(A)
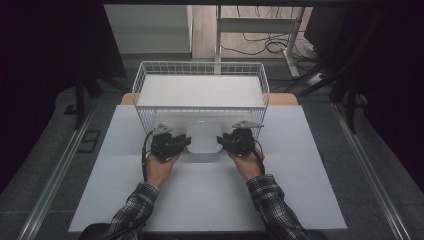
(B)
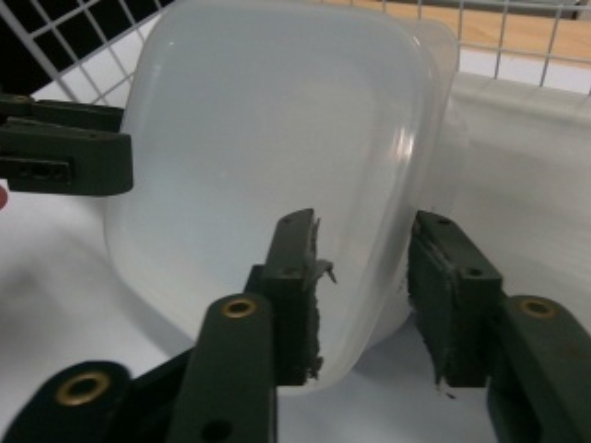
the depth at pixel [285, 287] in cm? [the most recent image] About 7.0 centimetres
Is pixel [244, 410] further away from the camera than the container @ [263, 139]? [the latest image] Nope
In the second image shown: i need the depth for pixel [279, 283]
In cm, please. About 7.1 centimetres
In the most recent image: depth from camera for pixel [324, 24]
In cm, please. About 11.6 centimetres
